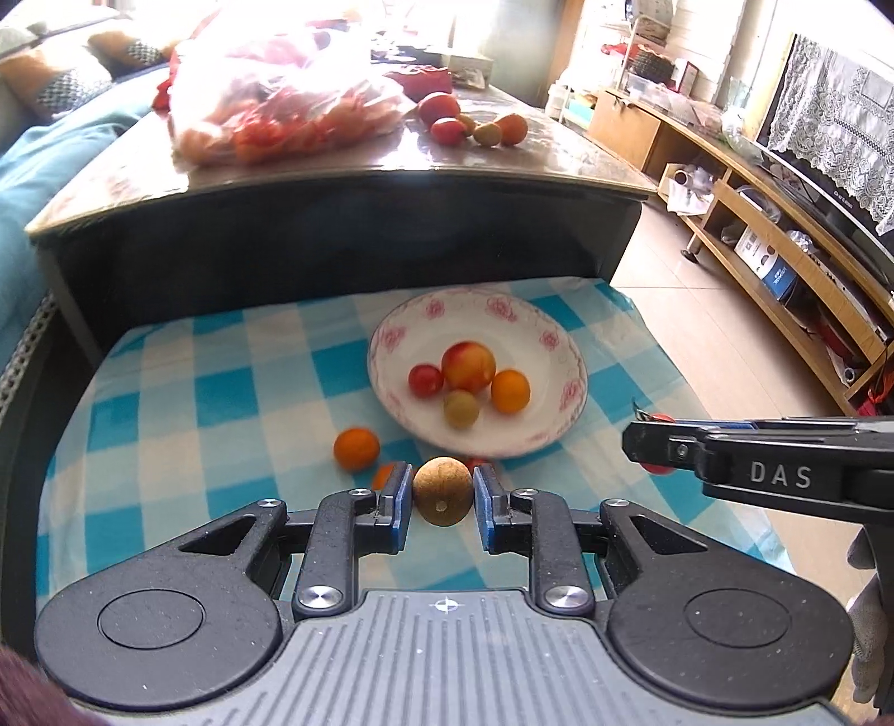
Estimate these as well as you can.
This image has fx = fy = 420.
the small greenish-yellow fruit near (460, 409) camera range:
31.4 cm
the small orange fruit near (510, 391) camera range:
32.4 cm
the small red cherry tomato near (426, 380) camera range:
32.7 cm
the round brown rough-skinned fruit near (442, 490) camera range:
13.8 cm
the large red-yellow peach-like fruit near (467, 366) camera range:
32.4 cm
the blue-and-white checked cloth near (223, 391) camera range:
32.2 cm
